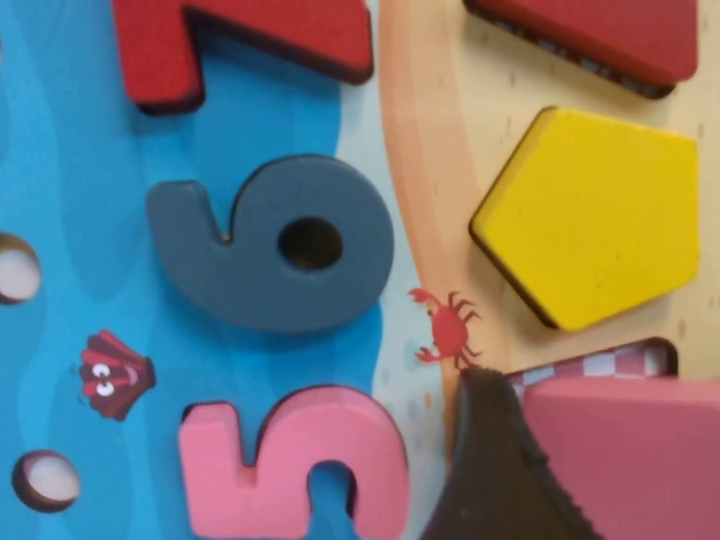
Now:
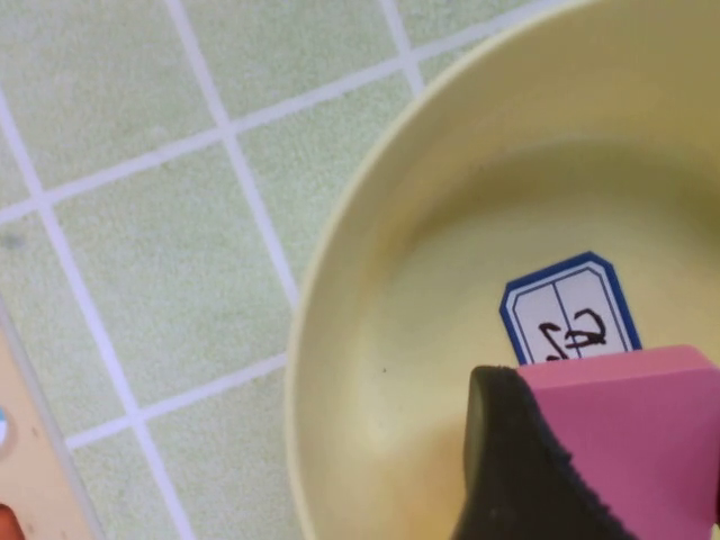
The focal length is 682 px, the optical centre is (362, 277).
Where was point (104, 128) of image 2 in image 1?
out of view
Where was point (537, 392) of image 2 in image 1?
on the gripper
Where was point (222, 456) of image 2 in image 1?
out of view
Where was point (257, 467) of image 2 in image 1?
out of view
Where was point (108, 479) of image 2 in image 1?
out of view
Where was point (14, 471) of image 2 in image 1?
out of view
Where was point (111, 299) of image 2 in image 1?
out of view
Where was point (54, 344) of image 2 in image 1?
out of view
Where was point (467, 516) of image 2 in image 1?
on the gripper
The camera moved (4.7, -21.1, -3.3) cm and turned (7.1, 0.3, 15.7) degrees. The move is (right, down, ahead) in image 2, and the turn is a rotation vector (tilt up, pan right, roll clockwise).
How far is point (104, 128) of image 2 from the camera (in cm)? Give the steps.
In image 1: out of view, so can't triangulate
Depth: about 16.8 cm
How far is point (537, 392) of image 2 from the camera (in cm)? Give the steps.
In image 1: it moves with the camera, so can't triangulate
Depth: about 11.4 cm
